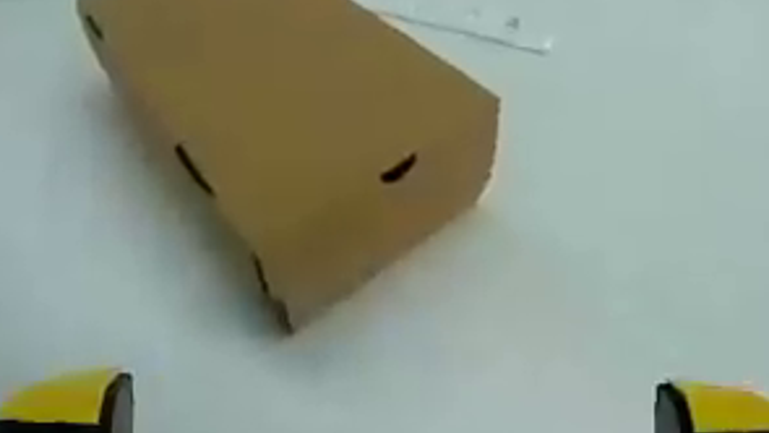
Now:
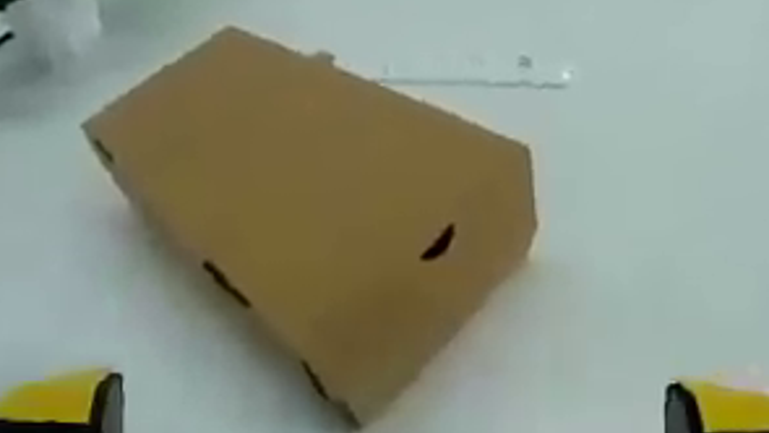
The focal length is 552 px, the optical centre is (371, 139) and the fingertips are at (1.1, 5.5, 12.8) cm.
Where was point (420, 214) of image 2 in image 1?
[388, 139]
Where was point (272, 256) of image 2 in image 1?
[243, 150]
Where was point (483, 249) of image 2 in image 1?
[439, 186]
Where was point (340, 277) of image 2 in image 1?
[304, 188]
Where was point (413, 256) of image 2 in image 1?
[373, 175]
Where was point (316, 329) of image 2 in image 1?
[271, 229]
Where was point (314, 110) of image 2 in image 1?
[304, 25]
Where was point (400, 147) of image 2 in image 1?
[379, 76]
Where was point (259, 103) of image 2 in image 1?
[254, 6]
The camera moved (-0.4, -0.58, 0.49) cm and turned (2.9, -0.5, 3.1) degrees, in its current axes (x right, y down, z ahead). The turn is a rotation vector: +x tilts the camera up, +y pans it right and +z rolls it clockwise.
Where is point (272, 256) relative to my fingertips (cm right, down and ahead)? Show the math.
Match in image 1: (243, 150)
Lens distortion: too large to triangulate
Estimated depth ≈ 23.9 cm
Right of the camera ≈ -4.4 cm
Down from the camera ≈ 5.2 cm
Offset = (right, down, depth) − fingertips = (-4.4, 5.2, 23.9) − (1.1, 5.5, 12.8) = (-5.5, -0.3, 11.1) cm
Between the fingers? no
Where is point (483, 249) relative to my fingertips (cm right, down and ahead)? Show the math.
Match in image 1: (439, 186)
Lens distortion: too large to triangulate
Estimated depth ≈ 26.8 cm
Right of the camera ≈ 5.6 cm
Down from the camera ≈ 5.5 cm
Offset = (right, down, depth) − fingertips = (5.6, 5.5, 26.8) − (1.1, 5.5, 12.8) = (4.5, 0.0, 14.0) cm
Between the fingers? no
